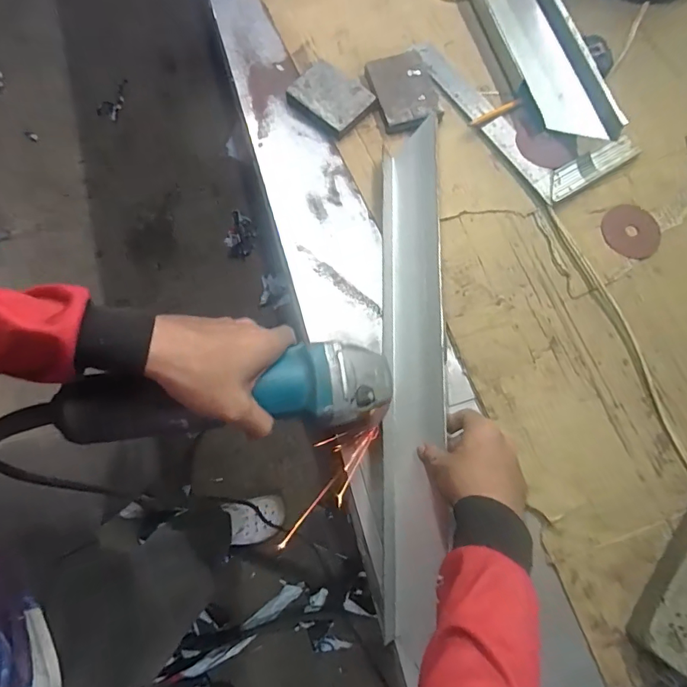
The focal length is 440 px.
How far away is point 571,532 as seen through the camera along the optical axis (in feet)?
1.46

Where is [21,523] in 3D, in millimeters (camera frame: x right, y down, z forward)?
(-360, 201, 494)

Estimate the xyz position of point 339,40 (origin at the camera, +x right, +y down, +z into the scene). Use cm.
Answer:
(-0.5, -42.4, 61.8)

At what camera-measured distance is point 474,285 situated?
1.710 ft

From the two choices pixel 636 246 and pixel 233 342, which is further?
pixel 636 246

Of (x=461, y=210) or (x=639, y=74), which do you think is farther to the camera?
(x=639, y=74)

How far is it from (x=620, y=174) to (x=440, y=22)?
0.33 metres

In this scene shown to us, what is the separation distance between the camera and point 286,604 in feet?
3.71

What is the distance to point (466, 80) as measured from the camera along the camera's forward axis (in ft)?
1.94

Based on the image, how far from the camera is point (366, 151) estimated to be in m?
0.57

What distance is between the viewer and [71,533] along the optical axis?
21.60 inches

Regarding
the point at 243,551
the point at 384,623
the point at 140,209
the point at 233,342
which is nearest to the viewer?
the point at 233,342

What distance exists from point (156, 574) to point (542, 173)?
813 millimetres

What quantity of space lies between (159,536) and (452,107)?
3.145 feet

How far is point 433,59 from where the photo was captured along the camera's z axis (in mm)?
594

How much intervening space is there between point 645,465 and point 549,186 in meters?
0.34

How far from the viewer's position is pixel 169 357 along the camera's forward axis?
297 mm

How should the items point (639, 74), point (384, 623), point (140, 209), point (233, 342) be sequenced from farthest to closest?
point (140, 209) → point (639, 74) → point (384, 623) → point (233, 342)

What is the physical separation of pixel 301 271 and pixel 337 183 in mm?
128

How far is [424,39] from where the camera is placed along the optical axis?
24.30 inches

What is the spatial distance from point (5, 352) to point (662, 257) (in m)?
0.66

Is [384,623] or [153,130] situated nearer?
[384,623]

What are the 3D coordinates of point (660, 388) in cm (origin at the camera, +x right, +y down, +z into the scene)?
(35.2, 5.0, 49.2)
